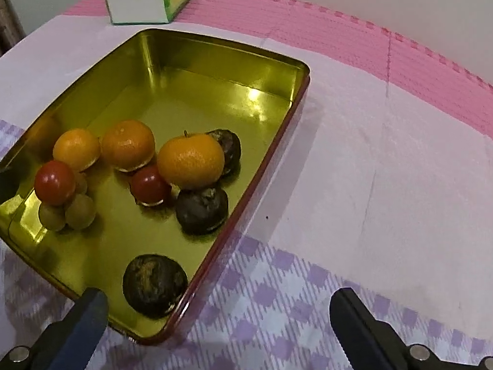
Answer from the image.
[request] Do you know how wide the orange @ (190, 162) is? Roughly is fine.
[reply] About 4 cm.
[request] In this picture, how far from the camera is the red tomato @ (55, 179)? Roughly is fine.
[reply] About 17 cm.
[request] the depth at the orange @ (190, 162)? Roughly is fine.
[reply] About 18 cm.
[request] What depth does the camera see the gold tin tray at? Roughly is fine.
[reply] About 28 cm.
